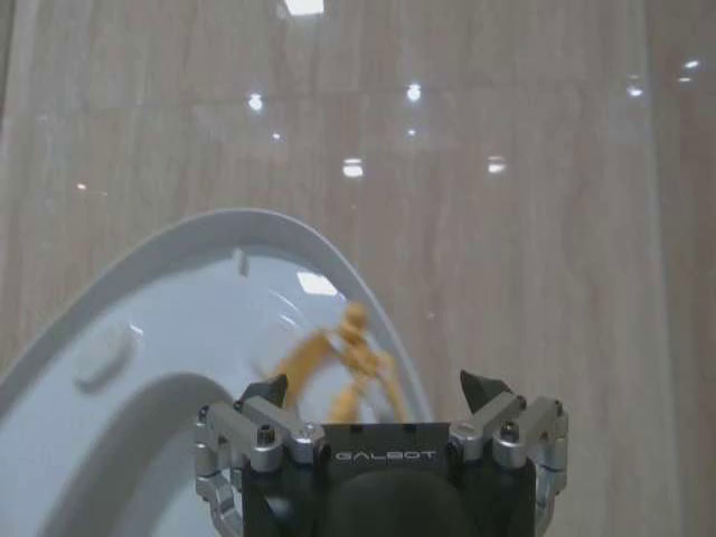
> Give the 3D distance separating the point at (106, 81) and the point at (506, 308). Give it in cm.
83.7
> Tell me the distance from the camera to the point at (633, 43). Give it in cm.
57.4
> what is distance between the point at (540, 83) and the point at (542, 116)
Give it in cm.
4.4
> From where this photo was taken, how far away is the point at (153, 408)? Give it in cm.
33.1
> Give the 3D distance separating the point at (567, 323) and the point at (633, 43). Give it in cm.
36.2
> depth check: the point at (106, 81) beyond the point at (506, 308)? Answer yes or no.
Yes
